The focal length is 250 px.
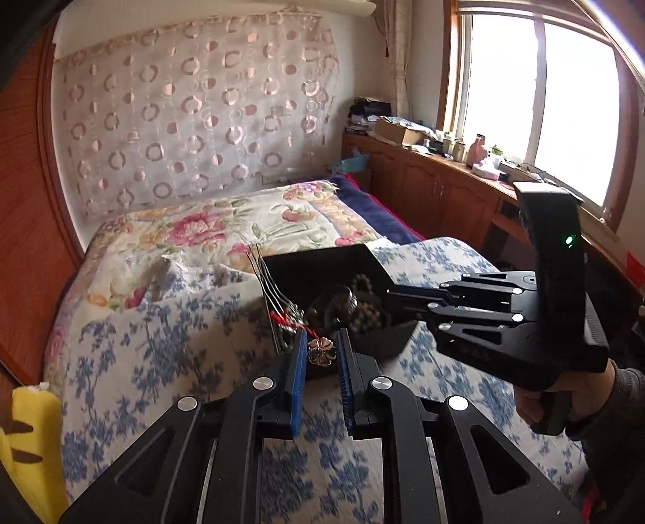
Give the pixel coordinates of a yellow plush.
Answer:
(32, 435)

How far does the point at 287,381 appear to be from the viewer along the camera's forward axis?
0.08 metres

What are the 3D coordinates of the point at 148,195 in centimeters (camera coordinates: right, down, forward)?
(-135.4, -61.3, 151.3)

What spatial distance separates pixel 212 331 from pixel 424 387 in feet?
0.75

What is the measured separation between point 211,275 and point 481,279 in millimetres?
711

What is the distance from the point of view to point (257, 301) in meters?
0.29

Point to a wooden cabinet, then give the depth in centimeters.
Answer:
(435, 186), 134.2 centimeters

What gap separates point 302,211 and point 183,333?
3.076 feet

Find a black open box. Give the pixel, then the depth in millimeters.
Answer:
(323, 262), 283 millimeters

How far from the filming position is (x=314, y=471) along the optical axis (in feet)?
0.49

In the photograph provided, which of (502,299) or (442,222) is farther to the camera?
(442,222)

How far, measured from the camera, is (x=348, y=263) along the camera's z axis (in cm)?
29.3

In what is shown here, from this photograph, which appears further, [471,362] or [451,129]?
[451,129]

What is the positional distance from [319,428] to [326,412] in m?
0.02

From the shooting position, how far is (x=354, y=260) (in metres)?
0.29

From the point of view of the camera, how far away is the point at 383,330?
0.635 ft

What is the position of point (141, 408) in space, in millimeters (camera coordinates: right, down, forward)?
(-174, 130, 165)

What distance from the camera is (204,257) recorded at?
81.1cm

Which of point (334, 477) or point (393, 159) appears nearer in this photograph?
point (334, 477)

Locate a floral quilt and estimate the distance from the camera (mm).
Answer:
(226,226), 988 mm

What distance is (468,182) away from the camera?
112.6cm

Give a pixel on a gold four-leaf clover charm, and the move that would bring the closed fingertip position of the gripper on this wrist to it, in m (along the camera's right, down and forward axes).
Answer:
[321,352], offset (0.000, 0.005, -0.008)
